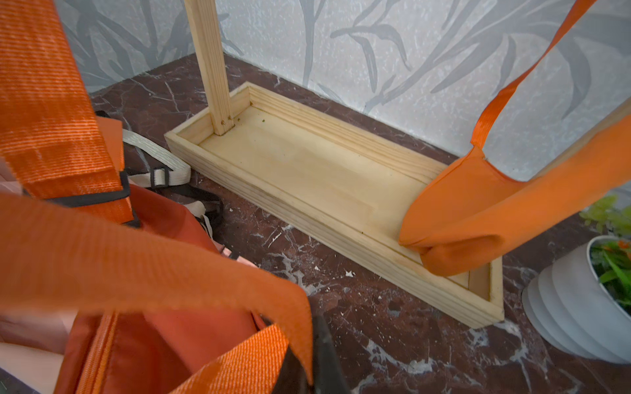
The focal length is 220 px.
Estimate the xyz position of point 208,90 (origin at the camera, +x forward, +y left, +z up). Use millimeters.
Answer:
(410, 184, 186)

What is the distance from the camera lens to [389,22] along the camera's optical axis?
48.2cm

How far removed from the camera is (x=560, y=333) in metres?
0.28

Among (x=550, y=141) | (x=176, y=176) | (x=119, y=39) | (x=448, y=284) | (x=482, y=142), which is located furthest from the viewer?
(x=119, y=39)

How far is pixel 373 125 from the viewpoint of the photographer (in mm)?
567

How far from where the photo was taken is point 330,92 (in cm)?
65.0

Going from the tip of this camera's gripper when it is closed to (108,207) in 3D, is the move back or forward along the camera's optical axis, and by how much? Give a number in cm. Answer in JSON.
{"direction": "forward", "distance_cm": 6.8}

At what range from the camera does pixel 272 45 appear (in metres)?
0.66

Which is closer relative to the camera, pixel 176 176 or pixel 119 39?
pixel 176 176

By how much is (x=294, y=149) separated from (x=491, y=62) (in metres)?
0.42

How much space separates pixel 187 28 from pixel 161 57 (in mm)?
125

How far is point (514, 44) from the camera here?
0.41 meters

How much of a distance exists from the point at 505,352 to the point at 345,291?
226 mm

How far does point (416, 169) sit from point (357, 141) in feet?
0.43

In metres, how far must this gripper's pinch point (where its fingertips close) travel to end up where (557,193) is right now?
0.19

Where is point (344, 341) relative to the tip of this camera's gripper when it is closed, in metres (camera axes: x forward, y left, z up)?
(-0.019, -0.012, 0.005)

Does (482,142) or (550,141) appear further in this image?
(550,141)

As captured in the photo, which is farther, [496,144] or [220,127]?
[496,144]

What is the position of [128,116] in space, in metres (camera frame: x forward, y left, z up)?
(0.493, 0.401, 0.170)

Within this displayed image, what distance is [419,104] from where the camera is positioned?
54.6 cm

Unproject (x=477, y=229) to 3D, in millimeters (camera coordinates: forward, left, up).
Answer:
(189, -144, -25)

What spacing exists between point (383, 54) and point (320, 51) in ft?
0.56

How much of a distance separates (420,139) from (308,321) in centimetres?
61.5

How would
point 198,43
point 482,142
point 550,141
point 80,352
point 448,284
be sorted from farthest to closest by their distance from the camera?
point 550,141, point 482,142, point 198,43, point 448,284, point 80,352

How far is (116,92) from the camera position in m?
0.54

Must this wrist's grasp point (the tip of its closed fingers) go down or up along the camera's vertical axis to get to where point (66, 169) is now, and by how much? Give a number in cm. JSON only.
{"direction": "up", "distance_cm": 6.8}

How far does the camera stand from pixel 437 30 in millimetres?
449
